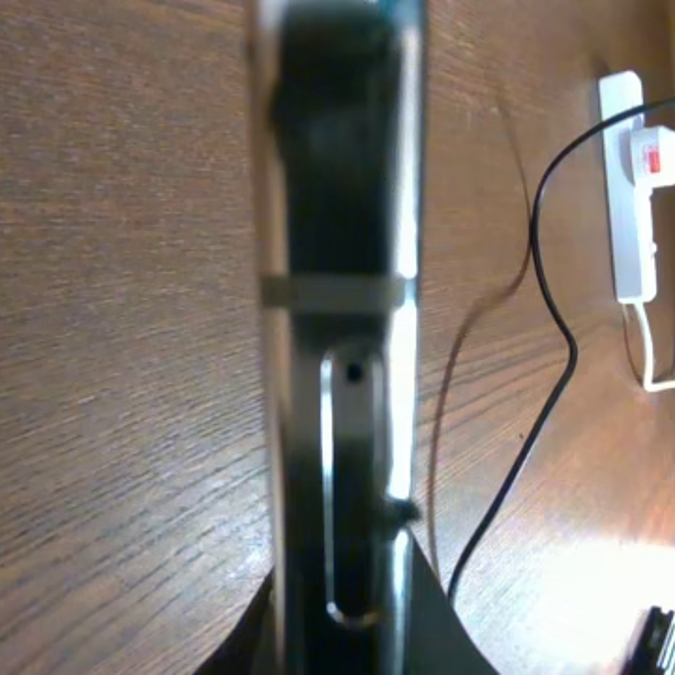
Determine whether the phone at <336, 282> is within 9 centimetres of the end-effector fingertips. Yes.
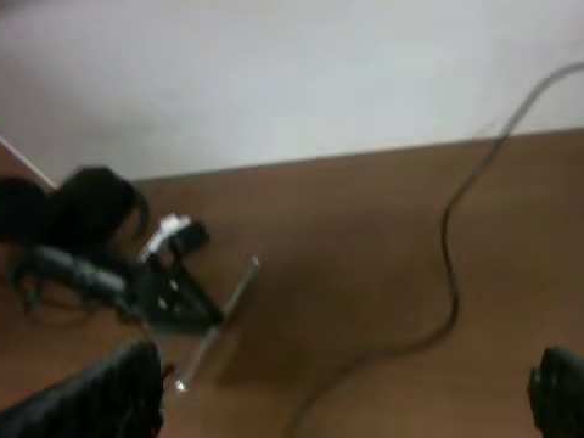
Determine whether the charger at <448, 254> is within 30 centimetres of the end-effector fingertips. No.
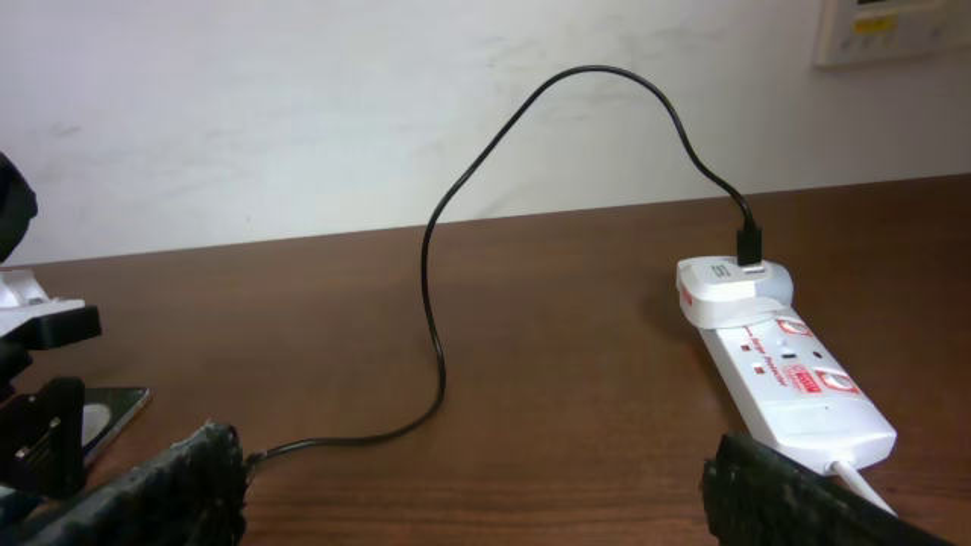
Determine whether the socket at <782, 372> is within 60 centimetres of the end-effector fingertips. Yes.
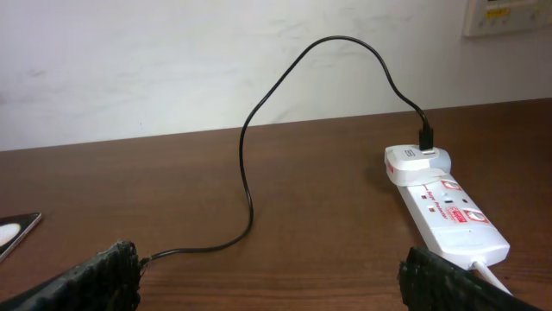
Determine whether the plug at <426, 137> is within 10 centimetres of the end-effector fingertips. No.
